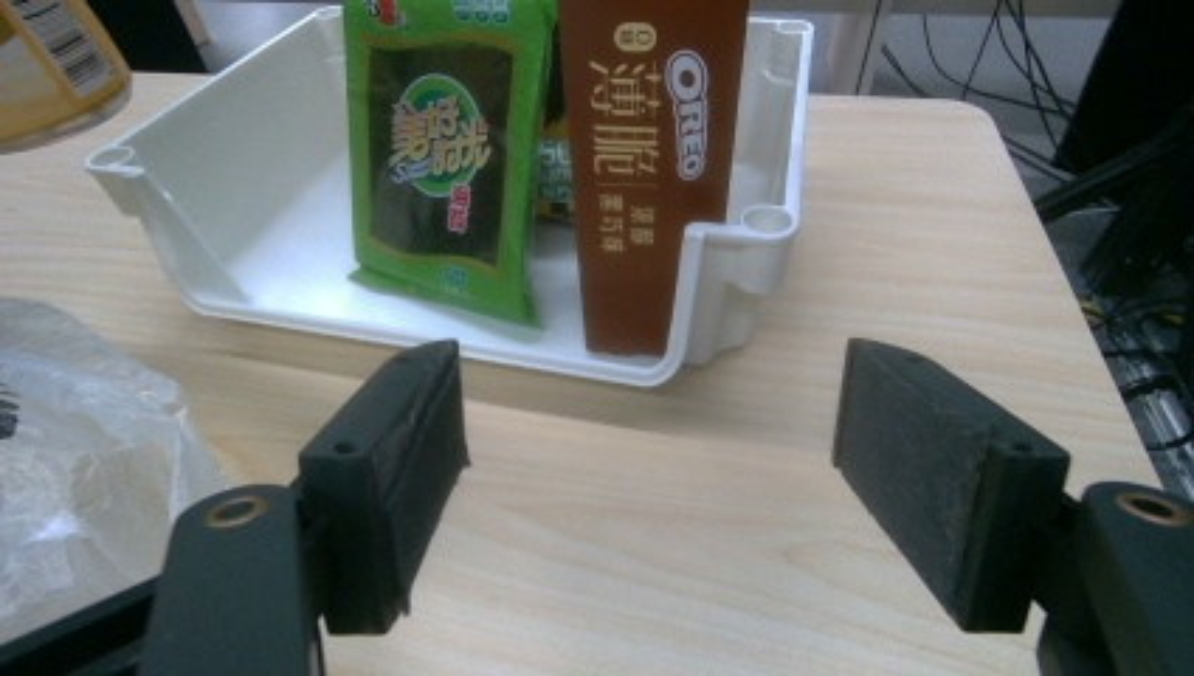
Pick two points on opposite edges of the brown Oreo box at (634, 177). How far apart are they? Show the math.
True size ≈ 5.3 cm
Endpoints: (573, 177), (730, 177)
Apparent size = 730 - 573 = 157 px
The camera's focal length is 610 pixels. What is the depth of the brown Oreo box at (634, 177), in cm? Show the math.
Depth = focal length × true size / apparent size = 610 × 5.3 / 157 = 20.6 cm
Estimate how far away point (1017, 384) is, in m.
0.248
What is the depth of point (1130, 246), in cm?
108.0
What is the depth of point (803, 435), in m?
0.238
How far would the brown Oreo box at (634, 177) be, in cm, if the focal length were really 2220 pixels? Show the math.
Depth = focal length × true size / apparent size = 2220 × 5.3 / 157 = 74.9 cm
